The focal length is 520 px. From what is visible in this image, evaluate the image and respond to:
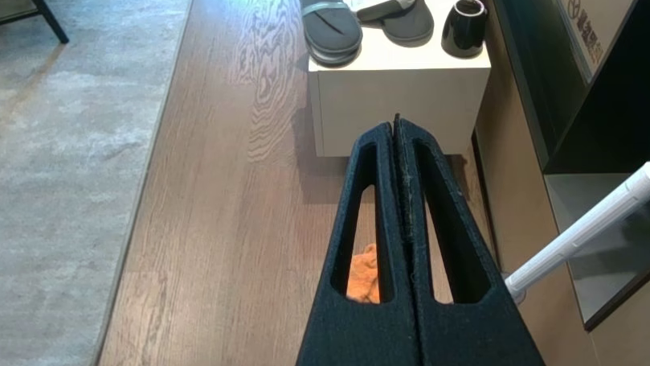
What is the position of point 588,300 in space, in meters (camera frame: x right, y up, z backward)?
(0.419, -0.188, -0.809)

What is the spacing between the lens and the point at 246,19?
178.6 centimetres

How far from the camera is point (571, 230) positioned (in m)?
0.732

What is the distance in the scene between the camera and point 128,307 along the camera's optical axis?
1.216 m

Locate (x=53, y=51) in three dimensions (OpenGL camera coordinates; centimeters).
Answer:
(-90.6, 43.9, -171.4)

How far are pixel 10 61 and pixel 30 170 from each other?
493 mm

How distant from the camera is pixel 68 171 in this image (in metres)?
1.434

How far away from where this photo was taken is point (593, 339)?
799 millimetres

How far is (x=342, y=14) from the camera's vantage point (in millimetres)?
1092

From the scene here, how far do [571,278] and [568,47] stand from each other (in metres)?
0.381

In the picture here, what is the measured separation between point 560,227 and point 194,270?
830 millimetres

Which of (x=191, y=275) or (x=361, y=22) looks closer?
(x=361, y=22)

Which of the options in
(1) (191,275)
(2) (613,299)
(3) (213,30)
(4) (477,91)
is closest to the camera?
(2) (613,299)

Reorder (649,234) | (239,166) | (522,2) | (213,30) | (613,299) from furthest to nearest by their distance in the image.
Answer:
(213,30)
(239,166)
(522,2)
(649,234)
(613,299)

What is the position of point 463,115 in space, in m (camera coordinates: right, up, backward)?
(0.316, 0.159, -1.179)

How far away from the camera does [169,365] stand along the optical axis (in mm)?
1138

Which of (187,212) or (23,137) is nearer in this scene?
(187,212)

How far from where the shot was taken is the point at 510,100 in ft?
3.611

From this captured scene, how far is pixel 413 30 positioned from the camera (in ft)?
3.580

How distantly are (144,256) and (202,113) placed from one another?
470 millimetres

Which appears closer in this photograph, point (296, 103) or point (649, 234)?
point (649, 234)

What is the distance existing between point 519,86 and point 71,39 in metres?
1.482

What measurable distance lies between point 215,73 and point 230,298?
2.481 feet
